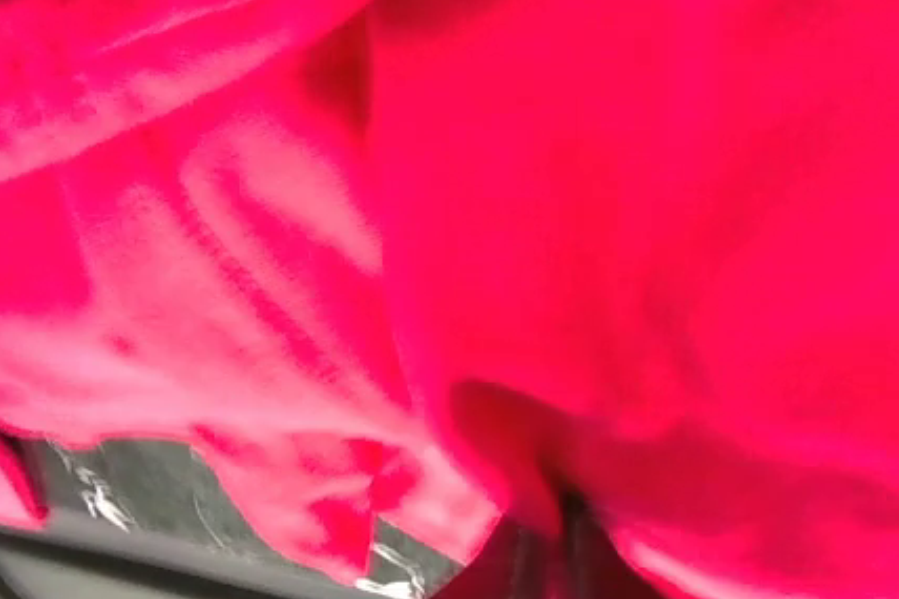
(1) What distance is the red cloth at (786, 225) from the robot's fingertips (cm)? Digits only.
Solution: 6.8
